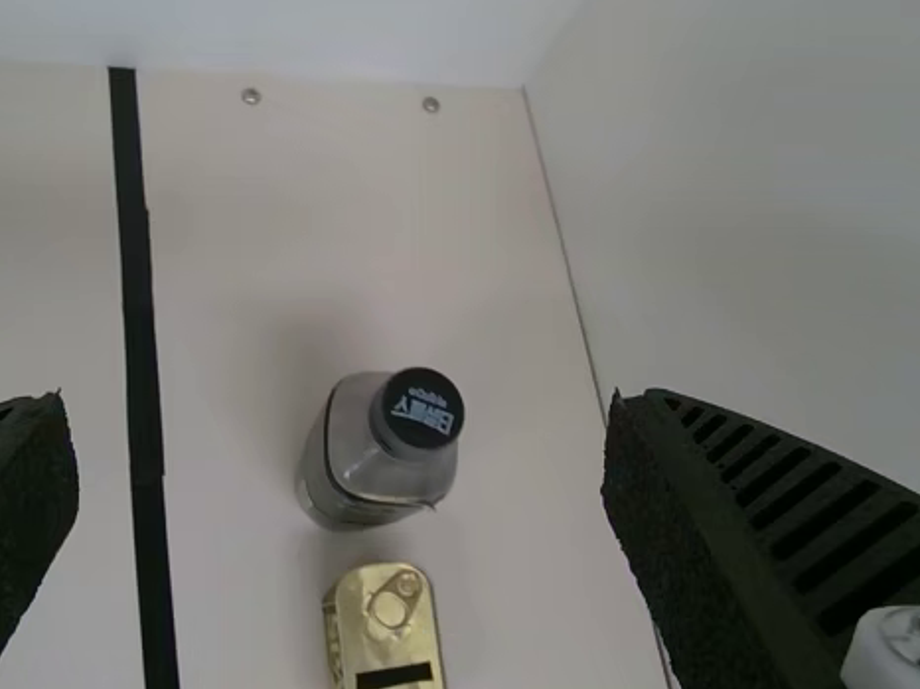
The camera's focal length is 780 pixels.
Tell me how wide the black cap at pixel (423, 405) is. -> 3.6cm.
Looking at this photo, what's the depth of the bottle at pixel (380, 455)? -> 35.0cm.
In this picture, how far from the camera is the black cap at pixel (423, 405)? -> 33.8cm.
